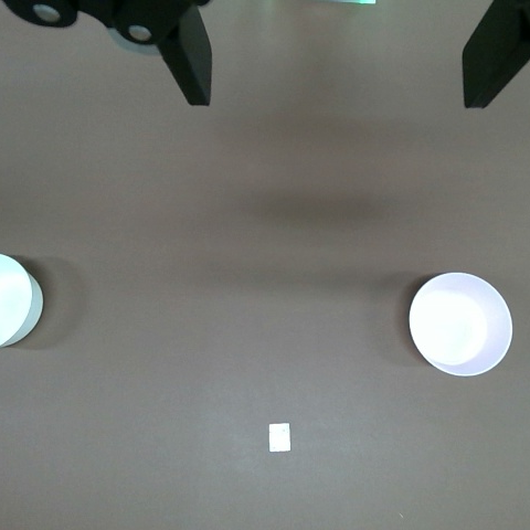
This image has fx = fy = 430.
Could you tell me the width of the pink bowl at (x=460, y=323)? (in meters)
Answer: ~0.118 m
